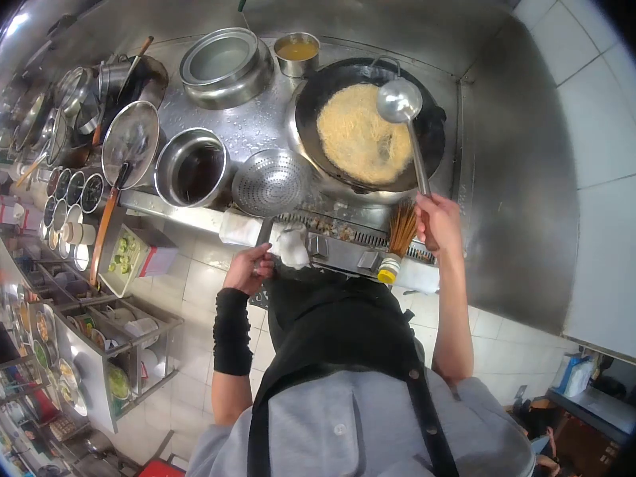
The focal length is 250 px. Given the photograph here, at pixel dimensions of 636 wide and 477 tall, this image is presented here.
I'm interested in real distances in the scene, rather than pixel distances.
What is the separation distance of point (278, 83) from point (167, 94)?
530mm

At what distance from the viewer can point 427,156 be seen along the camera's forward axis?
617mm

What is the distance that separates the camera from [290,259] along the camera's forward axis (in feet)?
2.211

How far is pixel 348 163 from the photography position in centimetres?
66.4

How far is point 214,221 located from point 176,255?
109.6cm

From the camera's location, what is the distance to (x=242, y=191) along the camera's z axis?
74.2 cm

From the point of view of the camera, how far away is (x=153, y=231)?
1.511m

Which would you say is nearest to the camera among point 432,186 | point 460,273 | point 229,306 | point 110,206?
point 460,273

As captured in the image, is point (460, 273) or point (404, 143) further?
point (404, 143)

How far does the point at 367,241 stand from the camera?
79.8cm

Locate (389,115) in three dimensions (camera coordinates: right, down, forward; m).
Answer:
(0.216, -0.367, 0.641)

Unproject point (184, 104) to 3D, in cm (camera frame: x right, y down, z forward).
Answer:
(-57.7, -59.9, 83.9)

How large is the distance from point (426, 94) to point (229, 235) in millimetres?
806

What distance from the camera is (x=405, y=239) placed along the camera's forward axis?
696 millimetres

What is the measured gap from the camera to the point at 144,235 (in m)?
1.456

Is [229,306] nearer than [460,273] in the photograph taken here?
No

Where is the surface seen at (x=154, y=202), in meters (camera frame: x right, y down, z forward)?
(-0.596, -0.135, 0.744)

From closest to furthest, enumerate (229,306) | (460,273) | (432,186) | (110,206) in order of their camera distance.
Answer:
(460,273) → (229,306) → (110,206) → (432,186)

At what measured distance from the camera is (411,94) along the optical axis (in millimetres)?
583

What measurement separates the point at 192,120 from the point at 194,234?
3.040 feet

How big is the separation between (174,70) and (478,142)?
1.379 meters

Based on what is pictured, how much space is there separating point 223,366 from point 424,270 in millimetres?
630
